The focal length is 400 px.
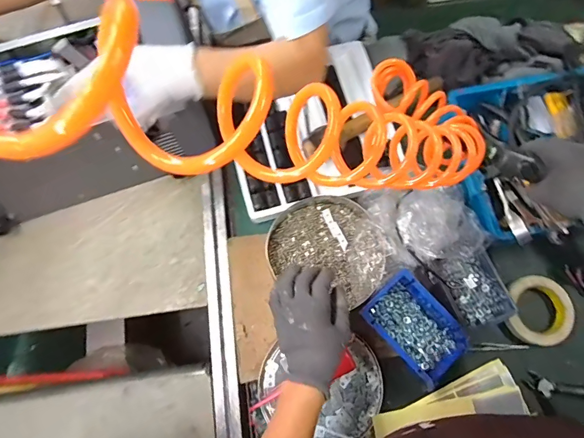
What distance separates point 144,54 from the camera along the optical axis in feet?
1.551

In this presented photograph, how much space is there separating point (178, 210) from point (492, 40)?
68.8 cm

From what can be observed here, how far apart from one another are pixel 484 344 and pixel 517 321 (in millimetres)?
66

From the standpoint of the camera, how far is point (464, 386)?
0.620m

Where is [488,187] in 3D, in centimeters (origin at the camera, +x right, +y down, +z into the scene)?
(32.3, -5.1, 63.2)

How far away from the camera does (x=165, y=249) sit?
2.354 ft

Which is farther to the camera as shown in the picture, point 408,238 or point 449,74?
point 449,74

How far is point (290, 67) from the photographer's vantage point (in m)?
0.569

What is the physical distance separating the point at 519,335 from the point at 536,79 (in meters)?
0.460

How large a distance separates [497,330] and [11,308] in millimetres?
825

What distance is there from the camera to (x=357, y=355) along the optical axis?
0.632 m

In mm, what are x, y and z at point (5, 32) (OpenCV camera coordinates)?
(-614, -399, 887)

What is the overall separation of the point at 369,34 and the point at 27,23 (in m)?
0.747

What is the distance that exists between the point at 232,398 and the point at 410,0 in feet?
6.129

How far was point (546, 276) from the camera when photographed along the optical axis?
2.186 feet

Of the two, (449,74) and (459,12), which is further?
(459,12)

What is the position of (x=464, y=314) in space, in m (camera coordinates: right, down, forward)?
(0.283, 0.157, 0.631)

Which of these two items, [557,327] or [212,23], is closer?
[557,327]

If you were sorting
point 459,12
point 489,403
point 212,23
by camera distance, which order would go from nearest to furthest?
point 489,403
point 212,23
point 459,12

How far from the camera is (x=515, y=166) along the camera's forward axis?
1.628 feet

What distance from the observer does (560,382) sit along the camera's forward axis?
0.615 metres

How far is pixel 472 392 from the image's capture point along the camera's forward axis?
0.615m

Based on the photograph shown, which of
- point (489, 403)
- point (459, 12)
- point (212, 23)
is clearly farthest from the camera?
point (459, 12)
